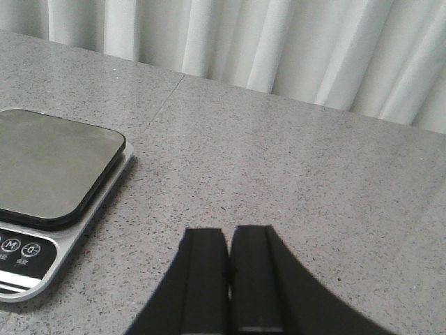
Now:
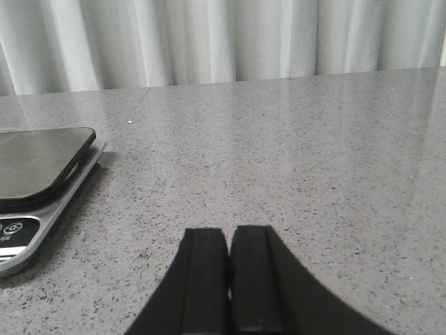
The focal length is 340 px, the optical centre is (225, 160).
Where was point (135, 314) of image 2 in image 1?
out of view
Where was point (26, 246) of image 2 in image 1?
[41, 279]
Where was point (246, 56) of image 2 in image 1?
[288, 72]
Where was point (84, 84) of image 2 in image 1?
[120, 50]
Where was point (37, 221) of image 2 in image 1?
[55, 247]
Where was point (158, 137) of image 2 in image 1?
[182, 150]
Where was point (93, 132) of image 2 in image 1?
[123, 141]
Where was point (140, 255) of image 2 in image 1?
hidden
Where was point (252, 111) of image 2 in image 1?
[280, 143]
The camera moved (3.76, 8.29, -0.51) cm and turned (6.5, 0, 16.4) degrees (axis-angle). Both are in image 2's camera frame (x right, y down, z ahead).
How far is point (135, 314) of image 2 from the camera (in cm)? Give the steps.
In image 1: out of view, so can't triangulate
Depth by eye ~ 19.8 cm
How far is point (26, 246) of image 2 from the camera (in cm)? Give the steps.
In image 1: (41, 279)
Lens distortion: small
With the camera's turn undone = (41, 279) rotated by (-6.5, 0, -16.4) degrees = (80, 375)
Parallax in y = 375 - 246 = 129 px
Pixels from centre = 375 - 160 = 215 px
Depth = (focal length * move down - pixels from centre * move ahead) / parallax = (340 * 8.29 - 215 * (-0.51)) / 129 = (2818.6 - (-109.65)) / 129 = 2928.25 / 129 = 22.7 cm
